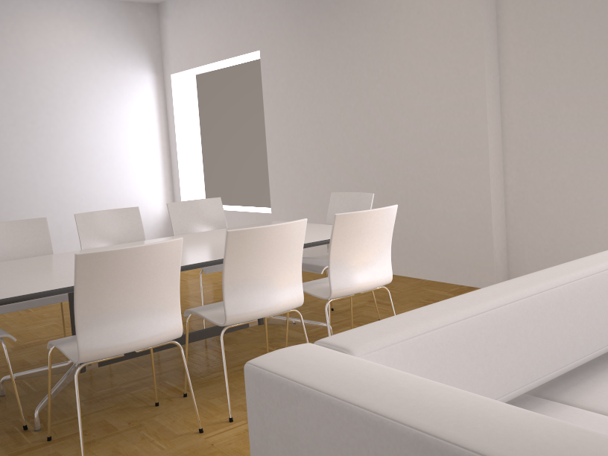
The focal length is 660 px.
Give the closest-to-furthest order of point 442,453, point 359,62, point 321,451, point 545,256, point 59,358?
point 442,453 → point 321,451 → point 59,358 → point 545,256 → point 359,62

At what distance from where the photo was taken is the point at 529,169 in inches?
206

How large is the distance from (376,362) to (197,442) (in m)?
1.84

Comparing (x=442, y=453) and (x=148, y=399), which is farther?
(x=148, y=399)

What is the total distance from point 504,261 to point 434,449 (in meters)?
4.76

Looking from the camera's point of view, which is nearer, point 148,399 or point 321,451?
point 321,451

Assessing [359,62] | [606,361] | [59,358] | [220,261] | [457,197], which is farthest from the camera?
[359,62]

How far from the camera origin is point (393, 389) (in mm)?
1185

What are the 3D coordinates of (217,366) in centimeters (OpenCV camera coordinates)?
(-52, 84, 409)

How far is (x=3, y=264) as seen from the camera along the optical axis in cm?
394

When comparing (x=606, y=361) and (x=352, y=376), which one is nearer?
(x=352, y=376)

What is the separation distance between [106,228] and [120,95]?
503 centimetres

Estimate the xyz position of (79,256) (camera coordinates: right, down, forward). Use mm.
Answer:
(-901, 113, 2707)

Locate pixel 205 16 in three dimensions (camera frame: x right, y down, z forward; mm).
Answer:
(-1292, -2768, 8599)

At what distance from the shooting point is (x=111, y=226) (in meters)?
4.87

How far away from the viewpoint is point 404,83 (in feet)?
19.6

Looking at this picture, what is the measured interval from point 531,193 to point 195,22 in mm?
5446

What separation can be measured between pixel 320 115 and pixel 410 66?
1.39 m

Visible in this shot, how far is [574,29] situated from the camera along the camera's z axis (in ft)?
15.7

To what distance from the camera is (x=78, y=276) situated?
2740mm

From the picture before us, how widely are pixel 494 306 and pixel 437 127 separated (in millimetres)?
4184

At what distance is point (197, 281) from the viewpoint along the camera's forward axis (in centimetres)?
681

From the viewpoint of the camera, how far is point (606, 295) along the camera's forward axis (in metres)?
2.03
